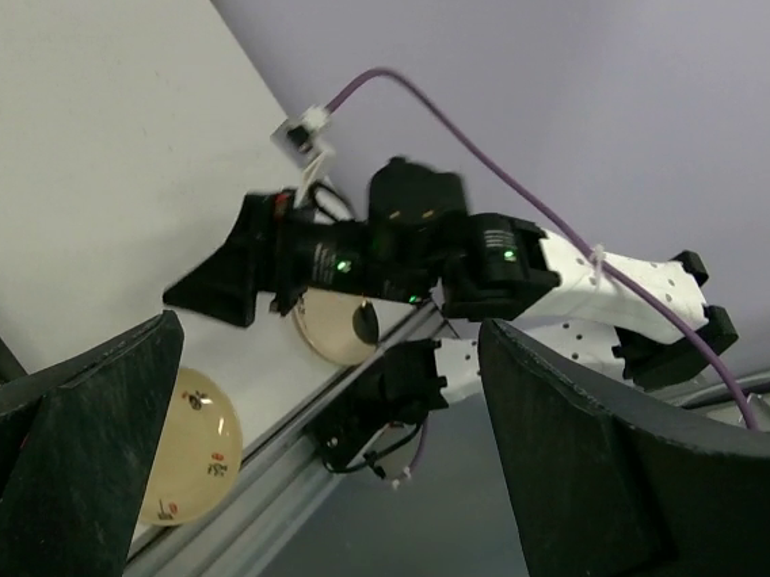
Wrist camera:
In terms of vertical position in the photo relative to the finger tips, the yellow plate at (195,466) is further down.
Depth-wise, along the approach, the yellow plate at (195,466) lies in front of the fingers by 3.7 inches.
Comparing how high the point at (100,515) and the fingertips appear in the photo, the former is lower.
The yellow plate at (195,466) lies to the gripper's left.
